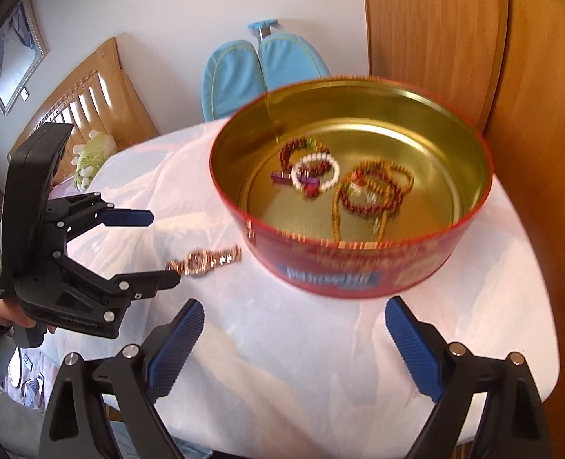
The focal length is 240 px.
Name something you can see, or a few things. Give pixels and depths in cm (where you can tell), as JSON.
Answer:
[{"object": "tin", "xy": [333, 274], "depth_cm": 15.8}, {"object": "watch", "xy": [203, 262], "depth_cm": 24.4}, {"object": "wooden bed headboard", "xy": [94, 90]}]

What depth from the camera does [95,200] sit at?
0.189 metres

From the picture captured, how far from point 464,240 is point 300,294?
17.6cm

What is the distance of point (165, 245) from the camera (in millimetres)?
274

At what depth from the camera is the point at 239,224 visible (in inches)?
7.32

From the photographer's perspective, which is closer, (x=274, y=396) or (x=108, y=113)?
(x=274, y=396)

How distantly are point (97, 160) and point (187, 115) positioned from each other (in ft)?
1.622

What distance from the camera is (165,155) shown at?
0.405 m

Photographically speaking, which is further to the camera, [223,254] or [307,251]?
[223,254]

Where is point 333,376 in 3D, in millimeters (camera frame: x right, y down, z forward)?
(39, 115, 159)

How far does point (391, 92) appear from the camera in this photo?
0.836ft

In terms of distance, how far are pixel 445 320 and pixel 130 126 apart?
1.302 m

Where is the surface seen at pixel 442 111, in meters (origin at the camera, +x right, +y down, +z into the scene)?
(0.185, -0.142, 0.211)

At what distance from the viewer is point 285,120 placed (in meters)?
0.309

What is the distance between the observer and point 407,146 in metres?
0.279

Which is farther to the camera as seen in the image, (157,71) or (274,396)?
(157,71)

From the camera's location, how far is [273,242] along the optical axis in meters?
0.156

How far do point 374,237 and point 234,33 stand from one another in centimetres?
98.6
